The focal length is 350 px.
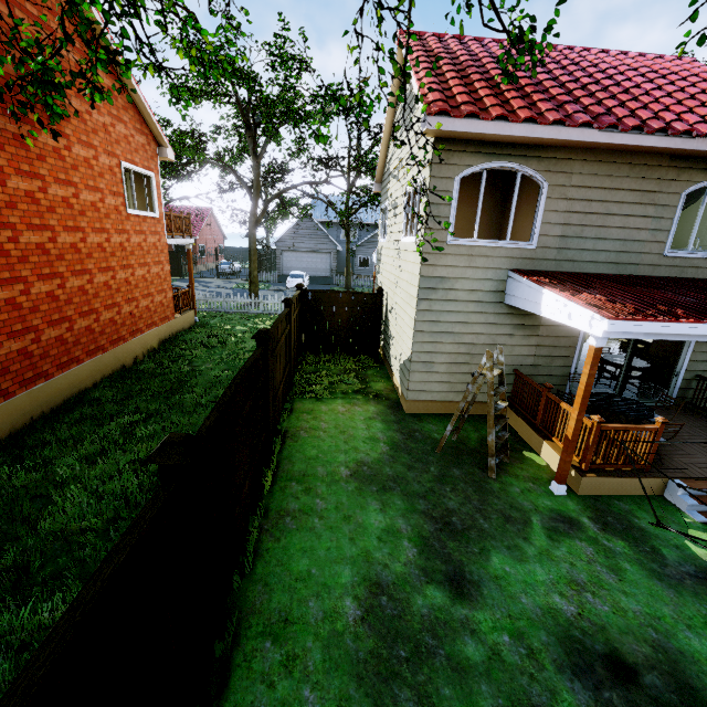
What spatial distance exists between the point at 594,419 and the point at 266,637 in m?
5.75

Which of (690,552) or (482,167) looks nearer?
(690,552)

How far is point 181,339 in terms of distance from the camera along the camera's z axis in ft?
45.4

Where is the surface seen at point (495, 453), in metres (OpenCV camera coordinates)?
(2.57, 1.81, 6.40)

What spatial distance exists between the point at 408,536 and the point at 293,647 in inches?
81.6

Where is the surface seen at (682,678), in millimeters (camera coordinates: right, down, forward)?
(3301, 3268, 3551)

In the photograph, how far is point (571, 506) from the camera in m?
5.89

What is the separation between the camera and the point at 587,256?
7.92 meters

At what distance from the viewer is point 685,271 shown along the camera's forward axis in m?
8.15

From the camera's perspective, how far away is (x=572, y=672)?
11.7 feet

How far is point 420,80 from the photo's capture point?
7480 mm

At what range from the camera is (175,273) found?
3331cm

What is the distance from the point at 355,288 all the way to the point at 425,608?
30.2 m

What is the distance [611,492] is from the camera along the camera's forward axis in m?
6.21

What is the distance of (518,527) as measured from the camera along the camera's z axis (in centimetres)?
538

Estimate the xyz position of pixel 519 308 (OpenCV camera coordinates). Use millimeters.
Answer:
(3854, -1037, 8195)

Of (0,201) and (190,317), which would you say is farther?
(190,317)

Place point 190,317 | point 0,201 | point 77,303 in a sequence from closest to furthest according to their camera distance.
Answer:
point 0,201 → point 77,303 → point 190,317

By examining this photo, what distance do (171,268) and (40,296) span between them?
28542 millimetres

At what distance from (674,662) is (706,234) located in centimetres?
1043

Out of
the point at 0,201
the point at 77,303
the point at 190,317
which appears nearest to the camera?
the point at 0,201

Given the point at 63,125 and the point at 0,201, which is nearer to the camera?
the point at 0,201

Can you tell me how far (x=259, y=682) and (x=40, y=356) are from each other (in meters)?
7.73
